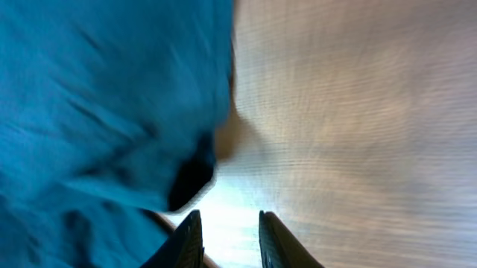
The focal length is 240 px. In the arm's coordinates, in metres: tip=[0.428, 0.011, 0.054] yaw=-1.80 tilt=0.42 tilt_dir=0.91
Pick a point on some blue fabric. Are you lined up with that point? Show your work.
Blue fabric: pixel (115, 64)
Where the gripper would land: (273, 166)
Gap right in the image ~ -0.116 m
Gap up in the image ~ 0.061 m
Image right, in the arm's axes = (cos(yaw), sin(yaw)) = (cos(-1.80), sin(-1.80)) = (-0.227, -0.974)
Image up, in the arm's axes = (-sin(yaw), cos(yaw)) = (0.974, -0.227)
Move = gap right * image right + gap up * image up = -0.116 * (-0.227, -0.974) + 0.061 * (0.974, -0.227) = (0.086, 0.099) m
Goal = tip + move = (0.428, 0.011) + (0.086, 0.099) = (0.514, 0.110) m
Length of the move = sqrt(0.086**2 + 0.099**2) = 0.131 m
Lined up (within 0.02 m)? 0.131 >= 0.02, so no
